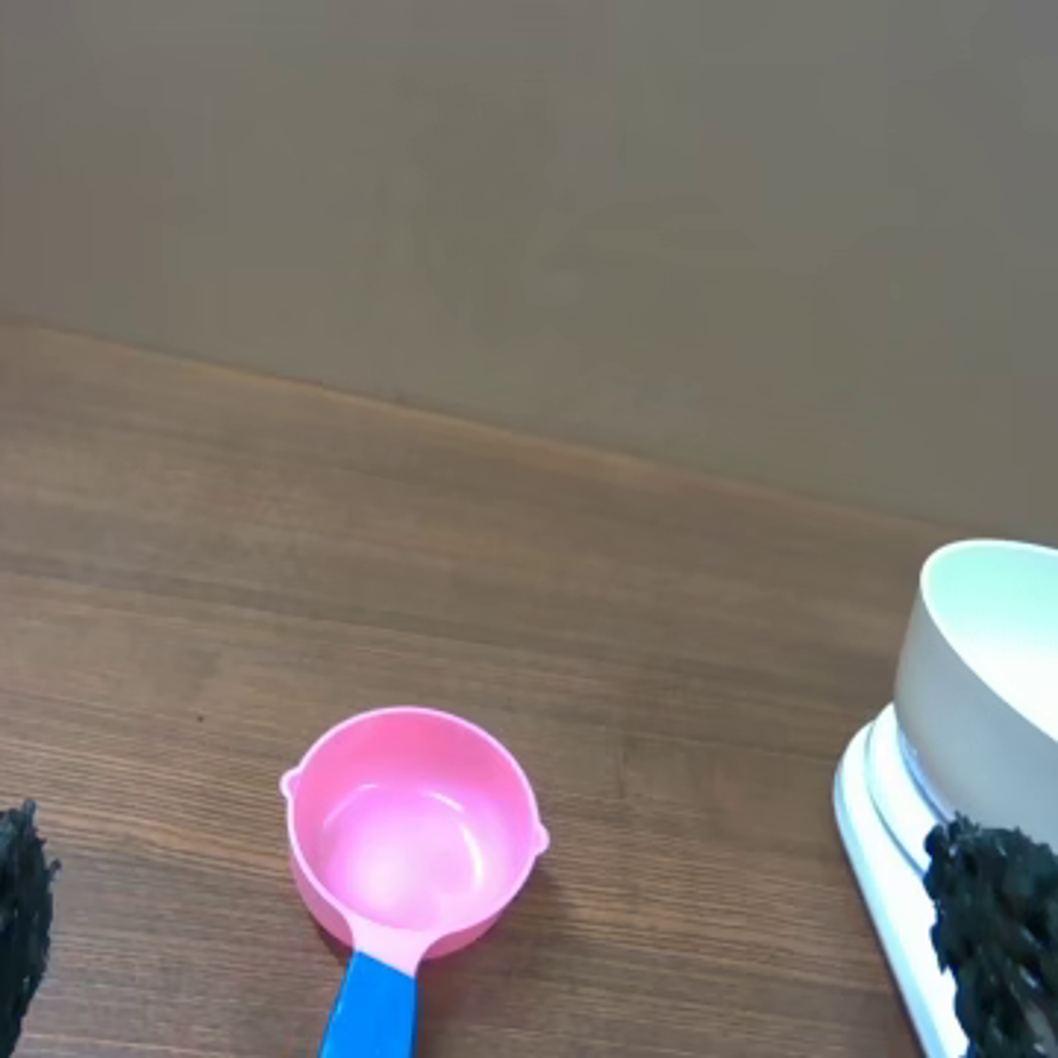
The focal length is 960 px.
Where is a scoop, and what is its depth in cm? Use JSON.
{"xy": [415, 833], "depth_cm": 30.6}
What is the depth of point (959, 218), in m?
0.56
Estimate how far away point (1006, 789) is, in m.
0.28
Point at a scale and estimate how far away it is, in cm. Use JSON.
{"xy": [886, 797], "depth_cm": 34.0}
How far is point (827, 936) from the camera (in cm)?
31.9
